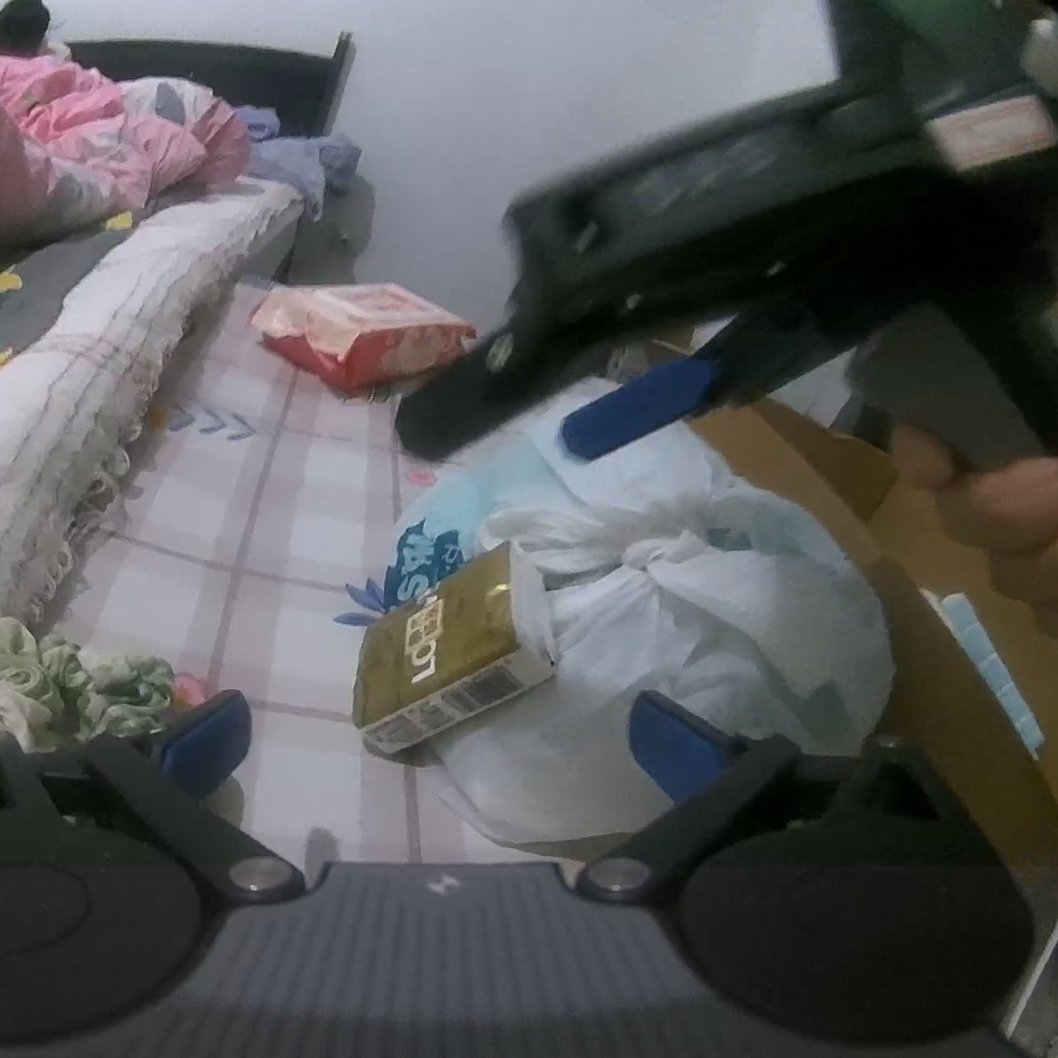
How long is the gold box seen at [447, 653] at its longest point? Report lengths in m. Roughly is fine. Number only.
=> 0.08
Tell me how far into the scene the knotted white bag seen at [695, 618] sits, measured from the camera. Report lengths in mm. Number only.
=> 199
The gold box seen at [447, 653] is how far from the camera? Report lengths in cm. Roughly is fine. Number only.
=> 20
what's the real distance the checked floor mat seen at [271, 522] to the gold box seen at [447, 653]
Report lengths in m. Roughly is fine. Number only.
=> 0.15
